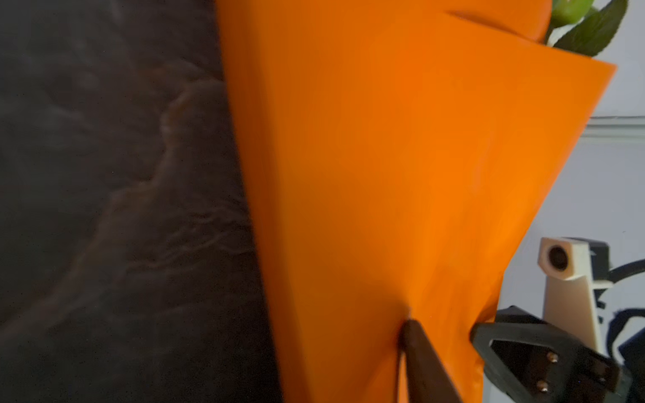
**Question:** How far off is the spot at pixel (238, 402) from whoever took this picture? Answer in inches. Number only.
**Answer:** 3.1

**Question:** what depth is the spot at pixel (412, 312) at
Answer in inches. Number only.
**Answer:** 3.7

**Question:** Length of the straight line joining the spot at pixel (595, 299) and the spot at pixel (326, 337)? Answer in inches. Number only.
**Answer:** 10.6

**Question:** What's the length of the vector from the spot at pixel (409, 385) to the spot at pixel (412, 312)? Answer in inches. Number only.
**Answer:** 0.9

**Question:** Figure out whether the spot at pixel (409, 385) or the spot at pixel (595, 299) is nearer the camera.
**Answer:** spot at pixel (409, 385)

